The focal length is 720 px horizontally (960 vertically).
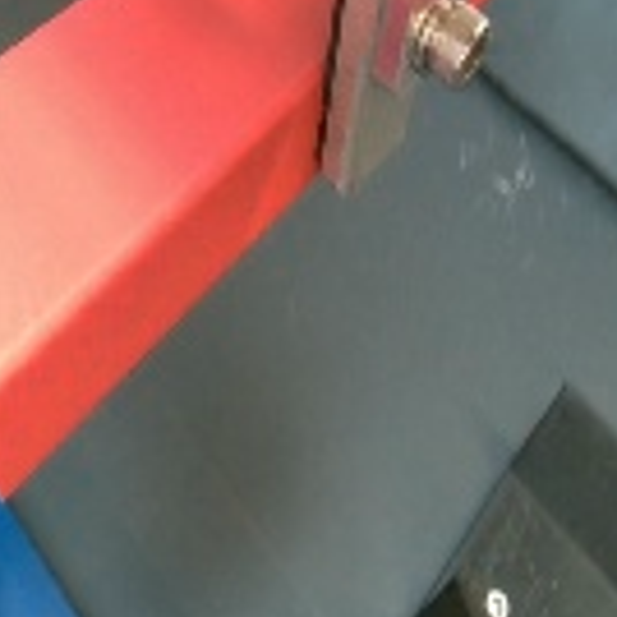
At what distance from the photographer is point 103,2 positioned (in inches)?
4.79

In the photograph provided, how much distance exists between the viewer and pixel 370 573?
1.113ft

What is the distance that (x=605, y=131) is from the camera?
42.4cm

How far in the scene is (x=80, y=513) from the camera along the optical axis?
0.329 metres

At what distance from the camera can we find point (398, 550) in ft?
1.130

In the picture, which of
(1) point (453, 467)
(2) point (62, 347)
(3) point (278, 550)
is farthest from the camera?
(1) point (453, 467)

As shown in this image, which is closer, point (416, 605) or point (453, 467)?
point (416, 605)

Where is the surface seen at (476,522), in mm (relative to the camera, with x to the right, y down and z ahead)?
(75, 72, 348)

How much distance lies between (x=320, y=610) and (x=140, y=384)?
0.115m

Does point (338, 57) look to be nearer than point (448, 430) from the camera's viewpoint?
Yes

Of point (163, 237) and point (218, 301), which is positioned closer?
point (163, 237)

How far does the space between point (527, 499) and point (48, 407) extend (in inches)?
11.47

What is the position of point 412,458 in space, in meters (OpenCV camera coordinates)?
(0.049, 0.053, 0.362)

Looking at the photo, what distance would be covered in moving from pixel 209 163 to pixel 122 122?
1.5 centimetres

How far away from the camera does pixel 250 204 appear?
12.6cm

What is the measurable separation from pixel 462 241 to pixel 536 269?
41 millimetres

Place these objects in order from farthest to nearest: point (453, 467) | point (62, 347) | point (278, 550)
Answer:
point (453, 467) > point (278, 550) > point (62, 347)

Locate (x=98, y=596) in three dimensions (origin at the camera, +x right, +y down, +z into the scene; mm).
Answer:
(-92, 95, 318)

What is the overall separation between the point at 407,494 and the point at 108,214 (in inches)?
10.68

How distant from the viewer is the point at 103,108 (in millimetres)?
113

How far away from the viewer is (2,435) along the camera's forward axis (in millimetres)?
97

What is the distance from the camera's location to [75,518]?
32.8 centimetres

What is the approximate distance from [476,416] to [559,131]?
147 millimetres
